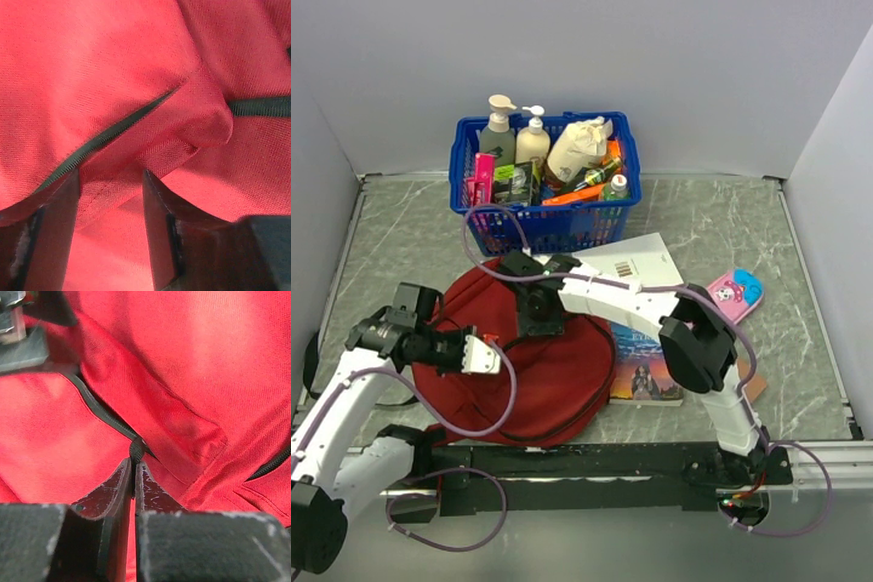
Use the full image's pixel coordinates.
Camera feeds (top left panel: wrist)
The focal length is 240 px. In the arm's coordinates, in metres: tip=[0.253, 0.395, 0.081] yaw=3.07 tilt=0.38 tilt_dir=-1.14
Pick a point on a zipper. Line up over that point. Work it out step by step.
Zipper: pixel (102, 140)
Going straight down, the gripper lands at: (110, 173)
Error right in the image ≈ -0.005 m
Error up in the image ≈ 0.021 m
Image right, in the arm's axes = (cos(yaw), sin(yaw)) = (cos(3.07), sin(3.07)) = (-0.997, 0.072)
Image up, in the arm's axes = (-sin(yaw), cos(yaw)) = (-0.072, -0.997)
Move = error right · image right + error up · image up = -0.005 · (-0.997, 0.072) + 0.021 · (-0.072, -0.997) = (0.003, -0.021) m
New position = tip + move = (0.253, 0.395) + (0.003, -0.021) = (0.256, 0.374) m
Length of the move = √(0.003² + (-0.021)²) = 0.021 m
Lined up to begin with (within 0.02 m)? 0.021 ≥ 0.02, so no
